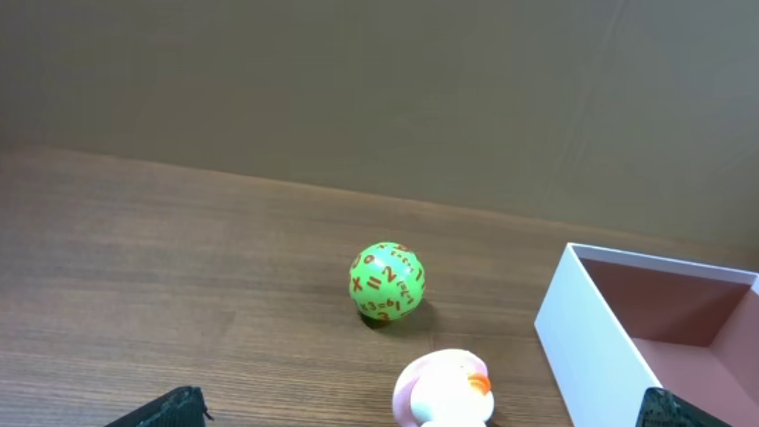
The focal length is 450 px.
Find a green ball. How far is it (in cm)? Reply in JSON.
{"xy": [387, 275], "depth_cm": 35.2}
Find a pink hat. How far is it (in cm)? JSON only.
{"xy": [453, 355], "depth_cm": 29.7}
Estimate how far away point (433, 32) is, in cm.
51.1
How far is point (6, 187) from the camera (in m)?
0.442
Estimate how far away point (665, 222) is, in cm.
68.3
